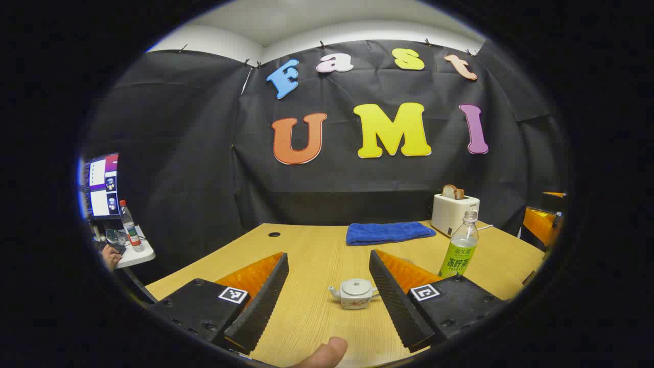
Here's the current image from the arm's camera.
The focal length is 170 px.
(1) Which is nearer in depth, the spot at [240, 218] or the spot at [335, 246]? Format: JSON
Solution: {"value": "spot at [335, 246]"}
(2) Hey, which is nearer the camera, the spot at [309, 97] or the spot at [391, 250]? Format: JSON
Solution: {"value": "spot at [391, 250]"}
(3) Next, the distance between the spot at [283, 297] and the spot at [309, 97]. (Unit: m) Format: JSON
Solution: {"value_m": 0.978}
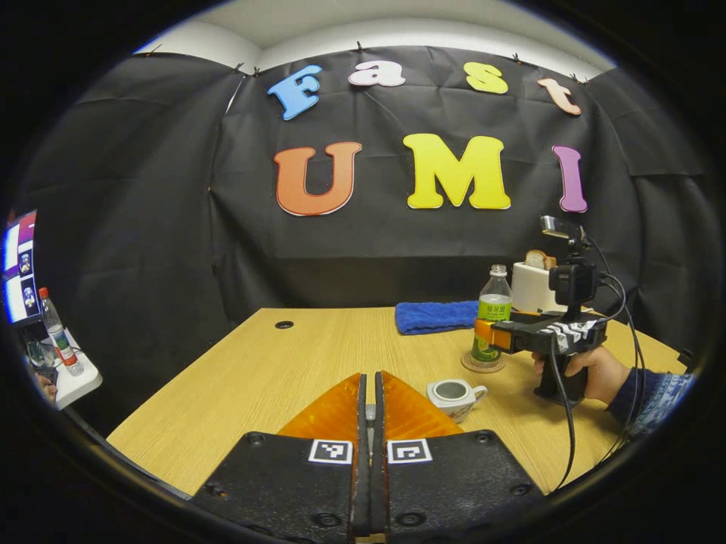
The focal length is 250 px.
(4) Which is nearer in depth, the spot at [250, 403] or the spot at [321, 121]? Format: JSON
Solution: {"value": "spot at [250, 403]"}
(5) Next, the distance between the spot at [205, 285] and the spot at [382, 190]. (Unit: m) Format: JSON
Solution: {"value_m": 0.689}
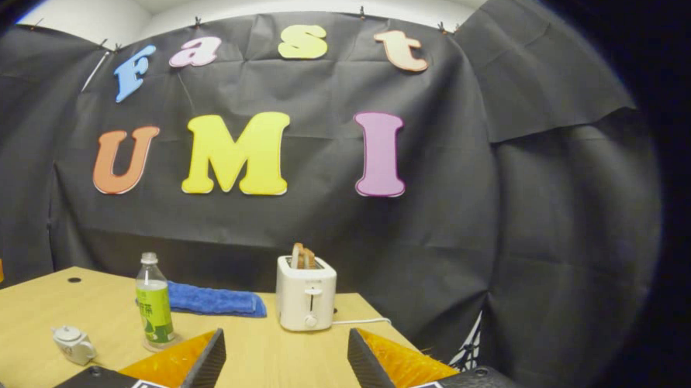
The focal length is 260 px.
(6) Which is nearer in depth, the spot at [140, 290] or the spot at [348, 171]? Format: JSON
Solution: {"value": "spot at [140, 290]"}
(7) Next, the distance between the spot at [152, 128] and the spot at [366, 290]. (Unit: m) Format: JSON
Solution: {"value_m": 1.074}
